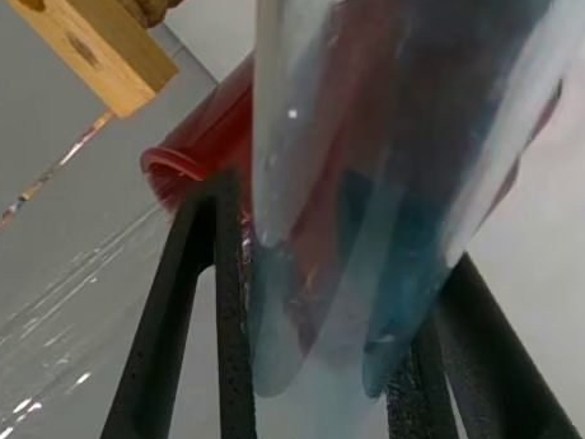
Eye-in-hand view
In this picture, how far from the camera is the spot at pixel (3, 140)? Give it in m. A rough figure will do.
0.37 m.
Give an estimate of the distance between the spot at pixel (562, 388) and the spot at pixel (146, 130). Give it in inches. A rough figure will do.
9 in.
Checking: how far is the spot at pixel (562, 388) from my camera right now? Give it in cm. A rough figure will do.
41 cm.
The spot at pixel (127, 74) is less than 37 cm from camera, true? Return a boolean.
True
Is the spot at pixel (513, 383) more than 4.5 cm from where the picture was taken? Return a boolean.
True
